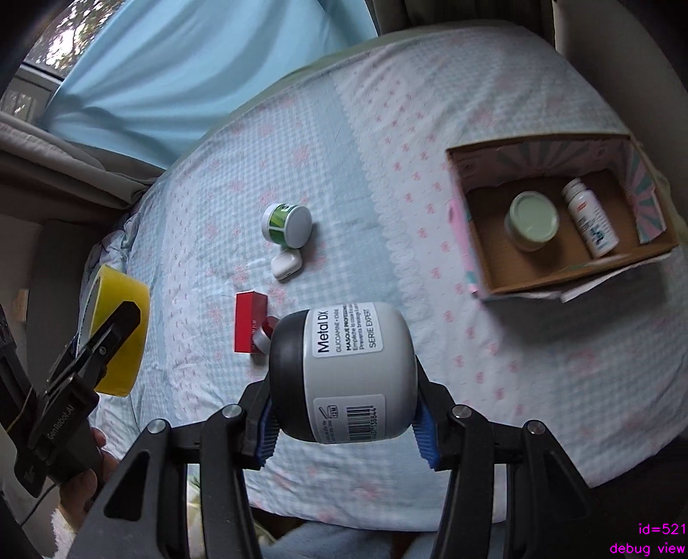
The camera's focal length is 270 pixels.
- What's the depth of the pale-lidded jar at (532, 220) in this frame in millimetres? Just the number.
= 251
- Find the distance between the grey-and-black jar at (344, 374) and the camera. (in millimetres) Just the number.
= 72
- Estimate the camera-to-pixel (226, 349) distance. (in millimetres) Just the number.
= 471
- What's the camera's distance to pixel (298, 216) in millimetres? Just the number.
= 392
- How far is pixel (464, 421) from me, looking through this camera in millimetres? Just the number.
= 66
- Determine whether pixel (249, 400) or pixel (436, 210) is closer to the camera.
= pixel (249, 400)
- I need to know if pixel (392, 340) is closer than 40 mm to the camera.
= No.
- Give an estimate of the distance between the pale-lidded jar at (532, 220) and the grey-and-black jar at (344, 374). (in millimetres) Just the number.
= 313
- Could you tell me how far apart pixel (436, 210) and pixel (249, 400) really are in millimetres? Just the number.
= 353
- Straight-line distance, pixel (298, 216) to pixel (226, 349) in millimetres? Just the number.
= 290
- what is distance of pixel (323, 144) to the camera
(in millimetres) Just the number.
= 445
